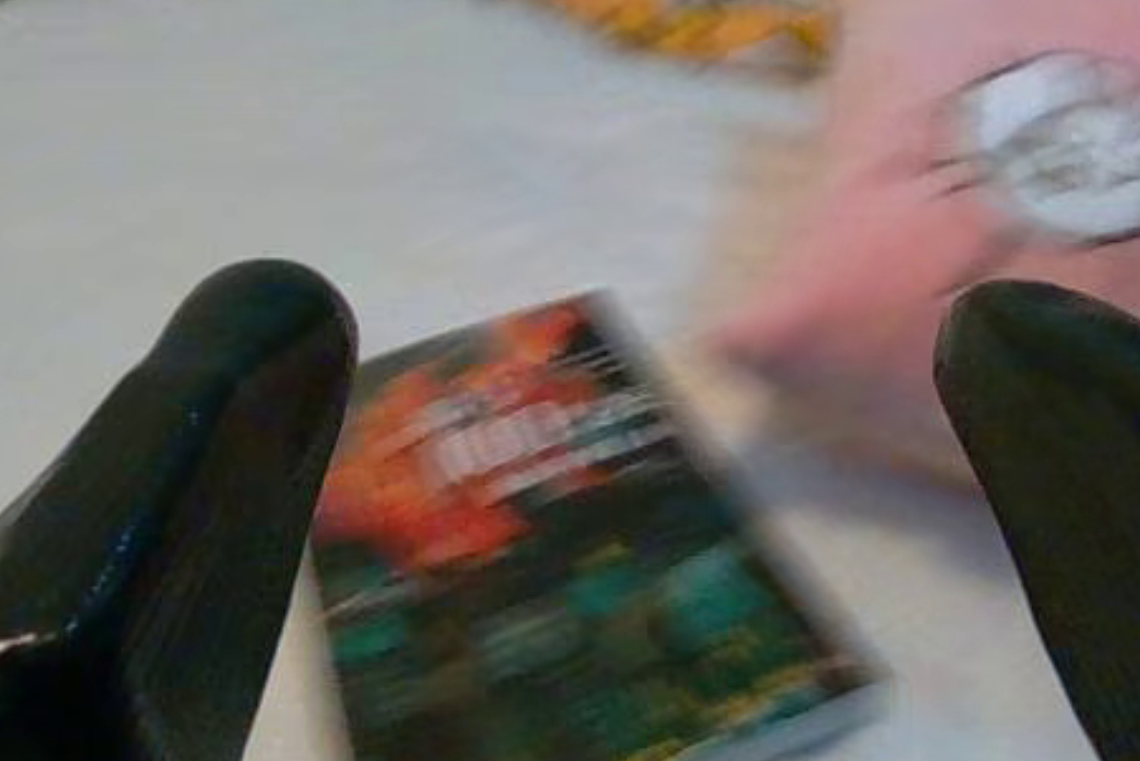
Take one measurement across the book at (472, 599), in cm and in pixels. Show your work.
Physical size ≈ 12.9 cm
Edge pixels: (331, 655), (733, 497)
Size in pixels = √((733 - 331)² + (655 - 497)²) = 432 px
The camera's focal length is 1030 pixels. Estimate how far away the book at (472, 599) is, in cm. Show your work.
Depth = focal length × physical size / size in pixels = 1030 × 12.9 / 432 = 30.8 cm
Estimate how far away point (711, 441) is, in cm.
36.8
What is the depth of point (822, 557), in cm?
32.3
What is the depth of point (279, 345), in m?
0.09
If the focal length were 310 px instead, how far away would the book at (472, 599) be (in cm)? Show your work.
Depth = focal length × physical size / size in pixels = 310 × 12.9 / 432 = 9.3 cm
